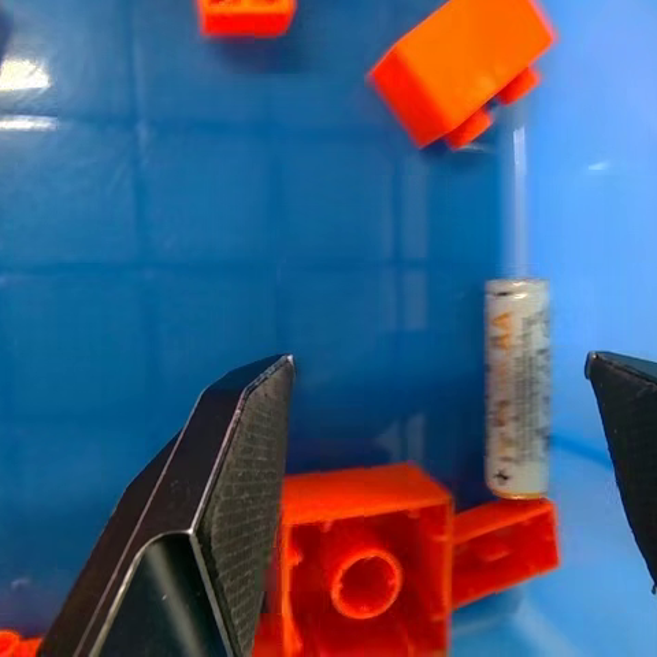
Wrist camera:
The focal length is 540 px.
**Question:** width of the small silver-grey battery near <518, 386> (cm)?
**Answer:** approx. 1.4 cm

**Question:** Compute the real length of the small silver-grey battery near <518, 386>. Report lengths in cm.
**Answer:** approx. 4.8 cm

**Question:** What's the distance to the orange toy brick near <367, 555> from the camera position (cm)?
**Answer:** approx. 10.3 cm

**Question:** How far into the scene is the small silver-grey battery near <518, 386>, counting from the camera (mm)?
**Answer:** approx. 117 mm

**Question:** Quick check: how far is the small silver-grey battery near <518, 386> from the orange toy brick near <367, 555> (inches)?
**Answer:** approx. 1.9 in

